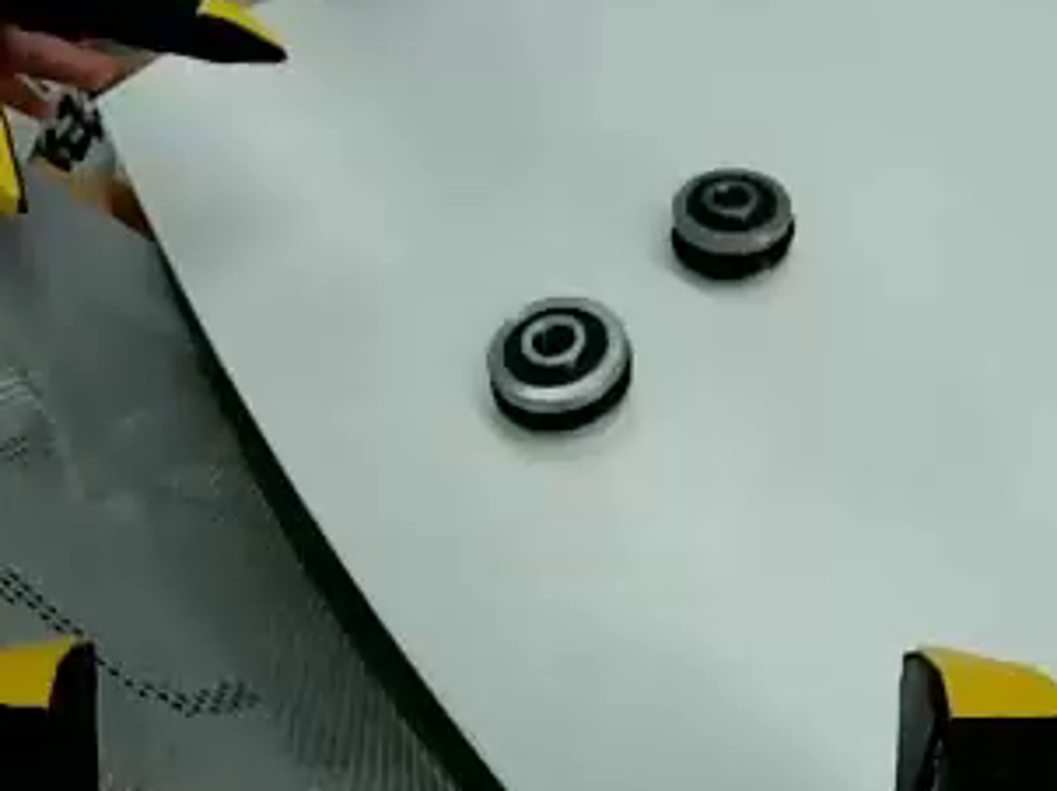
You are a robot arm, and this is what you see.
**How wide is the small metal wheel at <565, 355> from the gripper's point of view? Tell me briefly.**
Somewhere near 0.042 m.

